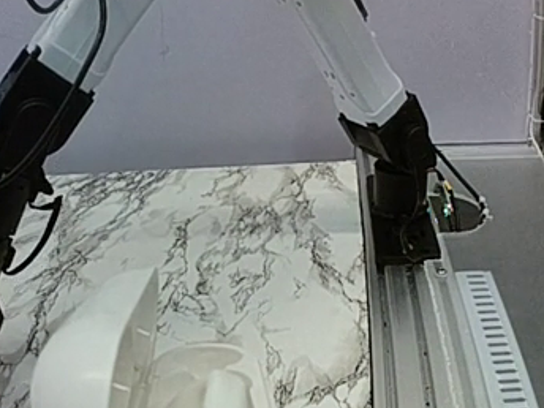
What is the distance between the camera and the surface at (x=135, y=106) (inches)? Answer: 32.2 in.
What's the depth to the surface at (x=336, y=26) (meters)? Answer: 0.450 m.
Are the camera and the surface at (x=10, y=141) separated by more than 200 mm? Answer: Yes.
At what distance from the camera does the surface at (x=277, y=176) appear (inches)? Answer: 29.2 in.
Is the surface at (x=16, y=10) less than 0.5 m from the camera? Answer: No.
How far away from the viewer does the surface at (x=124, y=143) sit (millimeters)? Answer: 847 mm.
